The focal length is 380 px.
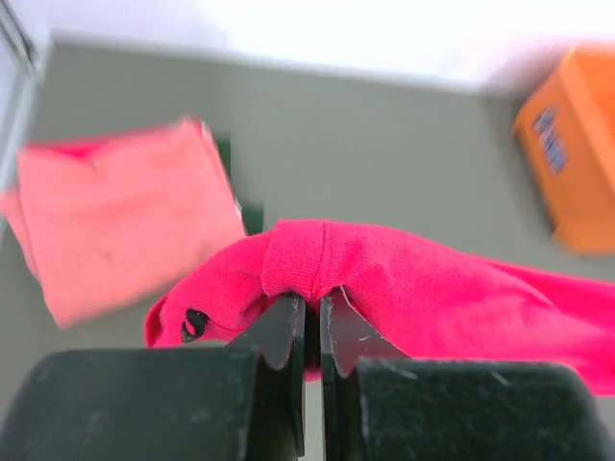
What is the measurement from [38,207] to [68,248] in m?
0.061

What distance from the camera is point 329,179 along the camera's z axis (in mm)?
658

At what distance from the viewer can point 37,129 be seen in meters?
0.574

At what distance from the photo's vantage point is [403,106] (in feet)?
2.510

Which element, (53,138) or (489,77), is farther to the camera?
(489,77)

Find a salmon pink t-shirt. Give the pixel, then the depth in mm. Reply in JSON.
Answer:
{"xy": [115, 226], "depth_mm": 450}

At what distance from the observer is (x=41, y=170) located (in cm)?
43.9

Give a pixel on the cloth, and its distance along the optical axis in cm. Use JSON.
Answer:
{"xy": [404, 288], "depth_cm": 14.4}

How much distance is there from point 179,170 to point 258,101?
10.21 inches

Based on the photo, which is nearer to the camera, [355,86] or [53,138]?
[53,138]

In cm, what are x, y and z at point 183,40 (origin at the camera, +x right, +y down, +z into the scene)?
(-23.2, -34.2, 66.8)

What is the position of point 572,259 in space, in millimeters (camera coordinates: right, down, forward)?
(499, 55, 713)

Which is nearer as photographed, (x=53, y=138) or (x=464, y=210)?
(x=53, y=138)

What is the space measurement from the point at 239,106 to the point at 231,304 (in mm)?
604

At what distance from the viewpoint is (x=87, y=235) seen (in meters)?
0.438

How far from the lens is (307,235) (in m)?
0.125

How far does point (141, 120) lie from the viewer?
618mm

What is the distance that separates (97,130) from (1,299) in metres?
0.280

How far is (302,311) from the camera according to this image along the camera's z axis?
0.101m
